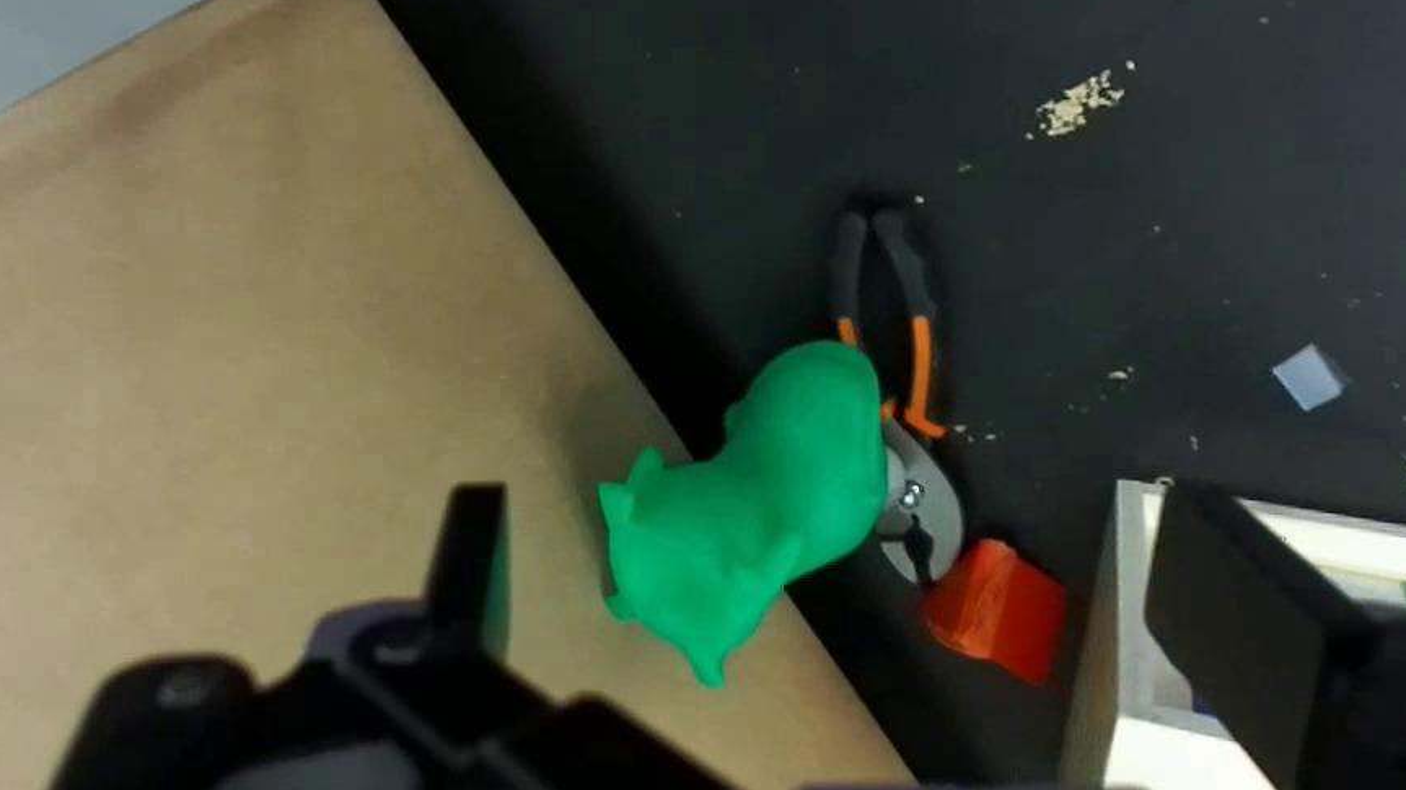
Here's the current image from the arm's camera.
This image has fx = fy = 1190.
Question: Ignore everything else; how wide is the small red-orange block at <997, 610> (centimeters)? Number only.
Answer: 5.7

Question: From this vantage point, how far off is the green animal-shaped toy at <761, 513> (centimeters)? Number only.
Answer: 42.6

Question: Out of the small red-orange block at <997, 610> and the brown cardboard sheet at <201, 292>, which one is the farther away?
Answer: small red-orange block

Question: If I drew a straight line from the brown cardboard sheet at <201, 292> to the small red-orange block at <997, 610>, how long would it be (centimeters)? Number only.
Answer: 32.8

